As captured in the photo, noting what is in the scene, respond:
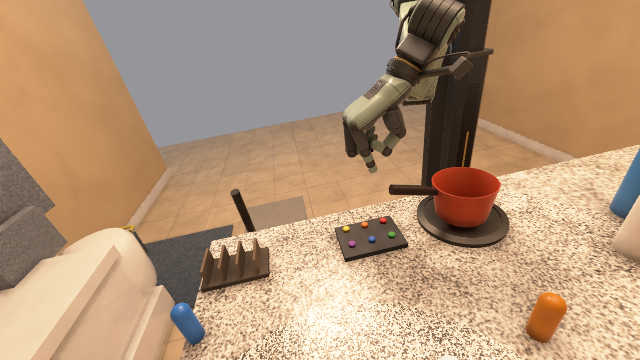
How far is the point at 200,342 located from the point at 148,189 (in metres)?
2.671

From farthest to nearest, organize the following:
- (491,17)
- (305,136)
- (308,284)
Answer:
(305,136) → (491,17) → (308,284)

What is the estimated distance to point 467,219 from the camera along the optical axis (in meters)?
0.548

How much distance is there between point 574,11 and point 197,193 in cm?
346.9

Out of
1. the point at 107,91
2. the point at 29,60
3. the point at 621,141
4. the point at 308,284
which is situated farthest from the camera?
the point at 107,91

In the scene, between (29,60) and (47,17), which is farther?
(47,17)

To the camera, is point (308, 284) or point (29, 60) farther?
point (29, 60)

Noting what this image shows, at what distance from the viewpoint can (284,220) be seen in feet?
6.818

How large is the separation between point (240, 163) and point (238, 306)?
9.221 ft

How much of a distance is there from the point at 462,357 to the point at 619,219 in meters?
0.482

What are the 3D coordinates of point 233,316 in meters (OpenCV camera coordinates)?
(-0.159, 0.251, 0.483)

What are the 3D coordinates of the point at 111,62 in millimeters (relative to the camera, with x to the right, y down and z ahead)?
(-1972, -1111, 2483)

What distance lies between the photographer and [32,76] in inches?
65.05

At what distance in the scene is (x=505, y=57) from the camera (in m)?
2.550

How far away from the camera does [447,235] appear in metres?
0.558

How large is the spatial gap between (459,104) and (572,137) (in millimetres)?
1823

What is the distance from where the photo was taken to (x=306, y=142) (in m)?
3.420

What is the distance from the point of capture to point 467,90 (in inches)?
39.03

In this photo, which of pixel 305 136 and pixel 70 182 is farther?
pixel 305 136

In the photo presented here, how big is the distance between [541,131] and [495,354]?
2712 millimetres

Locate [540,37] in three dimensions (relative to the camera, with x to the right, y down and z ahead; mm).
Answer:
(1831, -1183, 2181)

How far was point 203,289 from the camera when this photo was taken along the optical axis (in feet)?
1.747

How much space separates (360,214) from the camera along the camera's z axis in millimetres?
678
